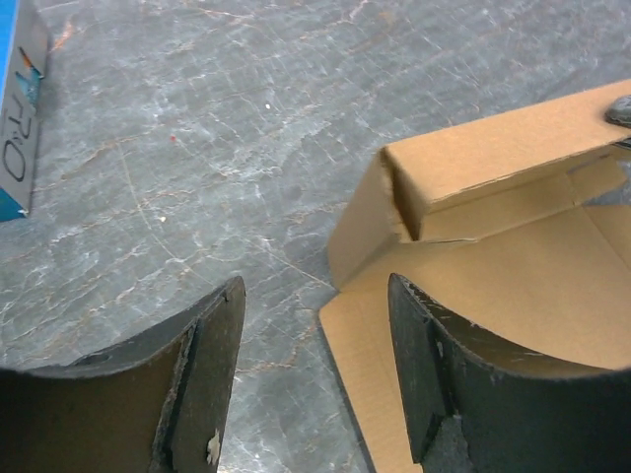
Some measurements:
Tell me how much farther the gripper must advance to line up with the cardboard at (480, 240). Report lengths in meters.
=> Approx. 0.092 m.
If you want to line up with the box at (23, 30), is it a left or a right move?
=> Left.
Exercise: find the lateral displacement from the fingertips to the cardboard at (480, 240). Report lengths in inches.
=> 4.5 in right.
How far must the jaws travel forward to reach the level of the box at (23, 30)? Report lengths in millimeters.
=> Approx. 229 mm.
